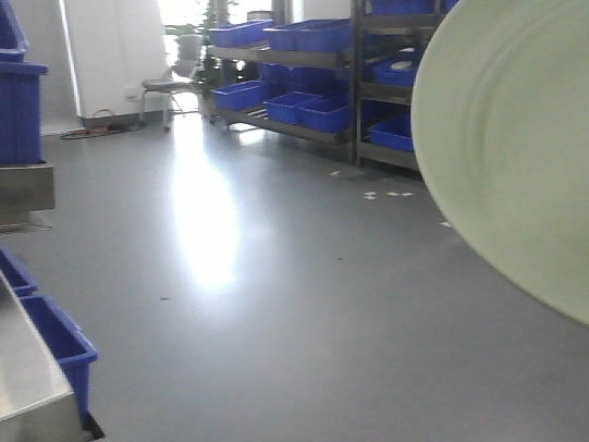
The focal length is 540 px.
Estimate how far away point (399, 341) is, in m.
1.766
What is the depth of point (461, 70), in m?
0.258
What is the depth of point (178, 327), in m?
1.860
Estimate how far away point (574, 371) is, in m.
1.572
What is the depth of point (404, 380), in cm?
155.5
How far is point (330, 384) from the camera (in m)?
1.566
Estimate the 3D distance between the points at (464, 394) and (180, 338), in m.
0.929
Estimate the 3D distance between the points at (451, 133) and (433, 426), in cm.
127.3
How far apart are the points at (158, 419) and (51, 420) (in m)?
1.219
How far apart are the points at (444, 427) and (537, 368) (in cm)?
40.5
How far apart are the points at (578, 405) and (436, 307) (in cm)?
61.6
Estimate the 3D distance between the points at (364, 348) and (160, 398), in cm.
62.8
